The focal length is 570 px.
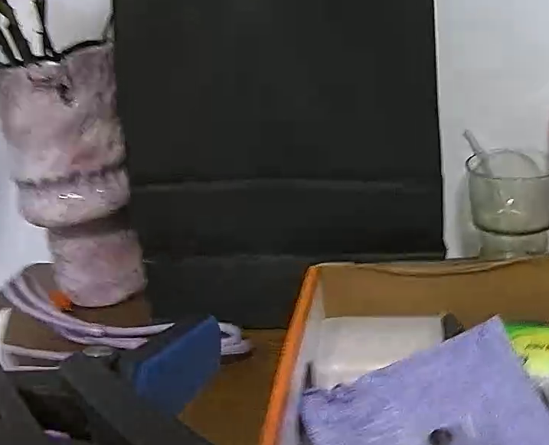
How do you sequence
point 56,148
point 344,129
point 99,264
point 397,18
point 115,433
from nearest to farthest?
point 115,433, point 397,18, point 344,129, point 56,148, point 99,264

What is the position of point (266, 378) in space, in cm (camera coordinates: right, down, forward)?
(-0.9, 11.5, 41.7)

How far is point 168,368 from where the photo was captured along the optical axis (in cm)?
12.2

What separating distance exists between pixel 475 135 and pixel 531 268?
161 millimetres

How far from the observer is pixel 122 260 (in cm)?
52.7

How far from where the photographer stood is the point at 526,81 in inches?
18.29

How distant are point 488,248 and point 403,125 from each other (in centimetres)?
15.4

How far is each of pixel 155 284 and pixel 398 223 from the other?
0.701ft

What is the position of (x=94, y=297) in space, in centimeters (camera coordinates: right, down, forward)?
(-17.7, 7.4, 53.7)

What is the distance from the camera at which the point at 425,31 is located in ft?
1.211

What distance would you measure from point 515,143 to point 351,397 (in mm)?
300

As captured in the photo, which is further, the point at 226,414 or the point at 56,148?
the point at 56,148

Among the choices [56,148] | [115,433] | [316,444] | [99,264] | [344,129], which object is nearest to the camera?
[115,433]

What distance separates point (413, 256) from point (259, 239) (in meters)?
0.122

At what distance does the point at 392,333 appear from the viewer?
38.5 centimetres

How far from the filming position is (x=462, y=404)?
0.312 meters

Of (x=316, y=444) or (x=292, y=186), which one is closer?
(x=316, y=444)

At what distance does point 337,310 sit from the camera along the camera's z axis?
0.423 meters

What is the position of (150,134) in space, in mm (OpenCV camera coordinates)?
(-99, -67, 441)

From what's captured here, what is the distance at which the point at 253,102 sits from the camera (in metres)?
0.418

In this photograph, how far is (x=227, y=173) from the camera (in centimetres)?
44.2

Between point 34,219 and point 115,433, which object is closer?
point 115,433

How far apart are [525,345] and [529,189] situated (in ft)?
0.602
